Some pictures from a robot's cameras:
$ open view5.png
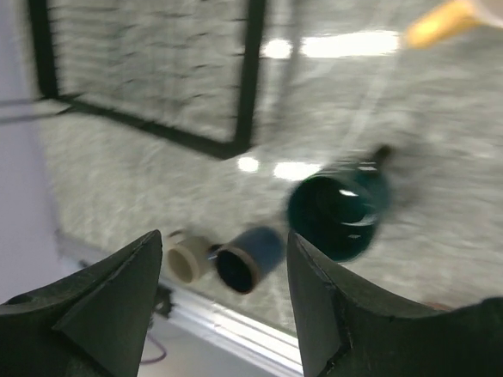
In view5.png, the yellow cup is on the right.
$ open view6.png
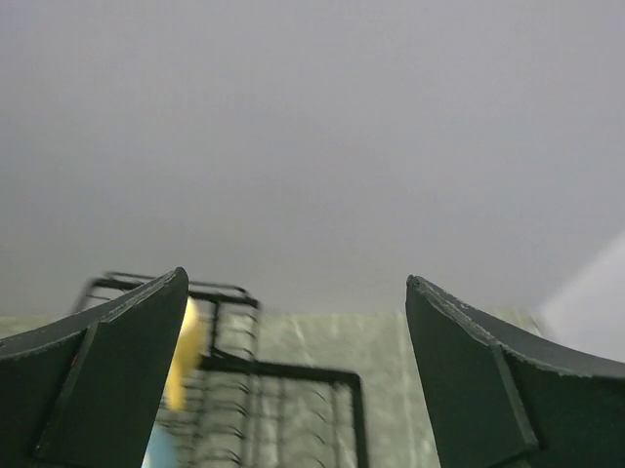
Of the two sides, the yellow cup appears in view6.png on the left.
